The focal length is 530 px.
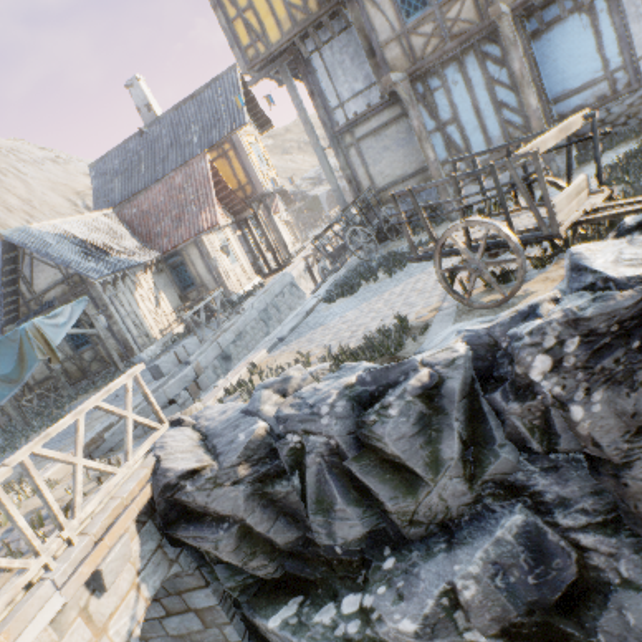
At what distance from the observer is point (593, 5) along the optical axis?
15.1 metres

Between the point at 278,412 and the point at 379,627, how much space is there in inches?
111

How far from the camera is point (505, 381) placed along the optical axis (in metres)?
5.81

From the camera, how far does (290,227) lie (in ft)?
145

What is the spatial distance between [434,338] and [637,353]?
86.9 inches

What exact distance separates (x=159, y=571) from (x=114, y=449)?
494 cm

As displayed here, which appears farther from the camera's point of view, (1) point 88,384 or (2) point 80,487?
(1) point 88,384

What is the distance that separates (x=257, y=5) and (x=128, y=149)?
1473cm

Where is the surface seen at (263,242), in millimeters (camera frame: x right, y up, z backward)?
(-3469, 4359, -31351)

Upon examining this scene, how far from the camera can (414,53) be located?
15245mm

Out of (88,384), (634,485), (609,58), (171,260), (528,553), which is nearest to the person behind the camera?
(634,485)

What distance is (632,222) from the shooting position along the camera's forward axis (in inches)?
262

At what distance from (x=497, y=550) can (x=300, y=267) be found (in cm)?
2291

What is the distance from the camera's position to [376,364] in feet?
22.4

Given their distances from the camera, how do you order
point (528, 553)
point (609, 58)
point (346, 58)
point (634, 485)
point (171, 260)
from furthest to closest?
point (171, 260) → point (346, 58) → point (609, 58) → point (528, 553) → point (634, 485)

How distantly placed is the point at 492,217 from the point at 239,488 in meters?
5.30

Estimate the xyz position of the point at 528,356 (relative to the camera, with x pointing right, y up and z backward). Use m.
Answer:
(2.03, -0.40, -5.54)

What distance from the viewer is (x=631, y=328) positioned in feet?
17.4

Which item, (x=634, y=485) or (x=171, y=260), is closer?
(x=634, y=485)

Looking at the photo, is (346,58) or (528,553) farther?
(346,58)

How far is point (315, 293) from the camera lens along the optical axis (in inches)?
597

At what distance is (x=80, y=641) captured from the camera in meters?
5.08

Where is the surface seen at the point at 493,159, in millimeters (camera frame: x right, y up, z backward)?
(4517, 4182, -15576)
